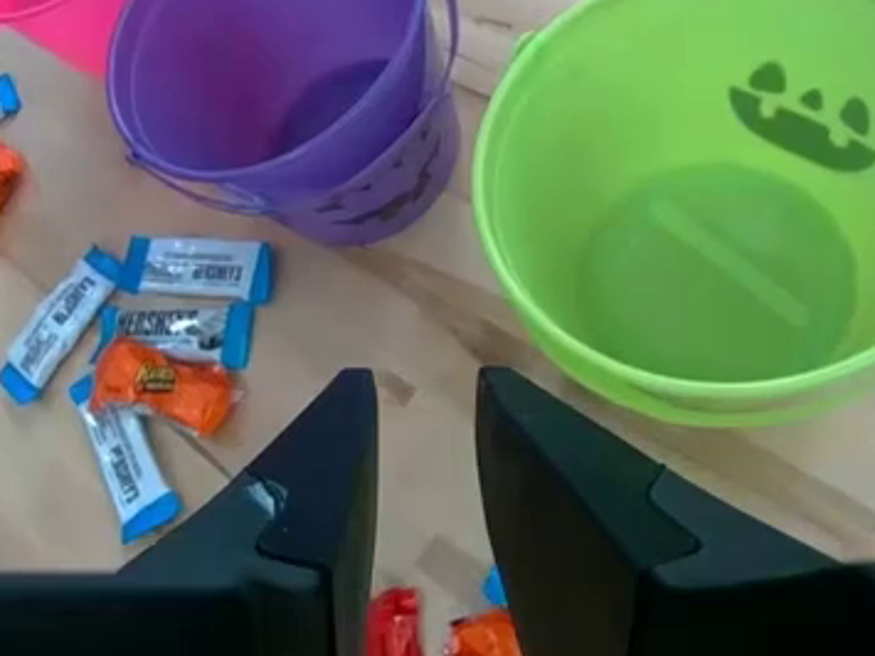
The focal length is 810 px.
> Is the lime green bucket at pixel (x=748, y=144) leftwards compared to the claw?
No.
> Forward distance along the tool axis, fingertips to the lime green bucket at pixel (x=748, y=144)? Round it.
About 23 centimeters.
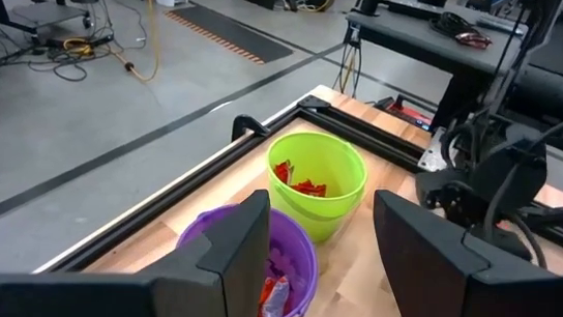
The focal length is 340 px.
> Is the purple bucket at pixel (x=293, y=259) leftwards compared to the claw?
Yes.
> Forward distance along the tool axis, fingertips to the purple bucket at pixel (x=293, y=259)? Round it.
About 23 centimeters.
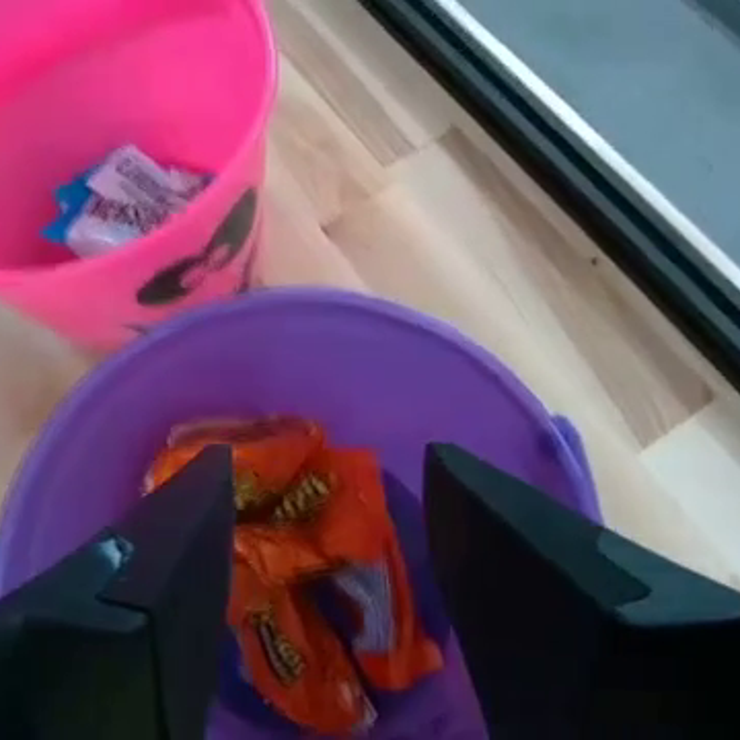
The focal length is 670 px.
> Is the pink basket at pixel (x=5, y=89) leftwards compared to the claw?
Yes.
> Forward distance along the tool axis, fingertips to the pink basket at pixel (x=5, y=89)? Round it.
About 20 centimeters.
